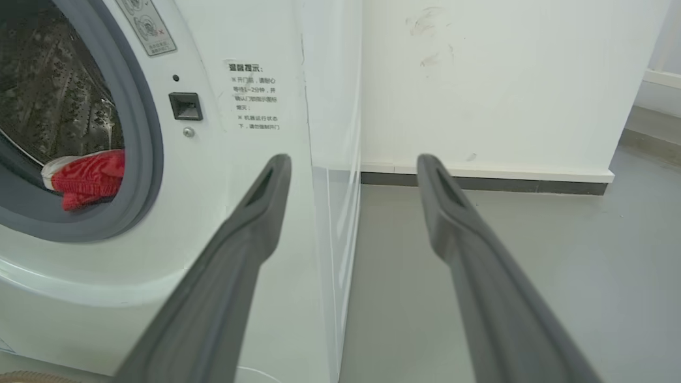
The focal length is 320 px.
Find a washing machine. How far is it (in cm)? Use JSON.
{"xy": [146, 33], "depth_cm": 22.5}
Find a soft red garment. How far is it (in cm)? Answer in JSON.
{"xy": [85, 177], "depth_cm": 36.3}
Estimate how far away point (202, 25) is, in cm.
19.8
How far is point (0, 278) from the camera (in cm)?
37.8
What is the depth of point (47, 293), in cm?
38.0
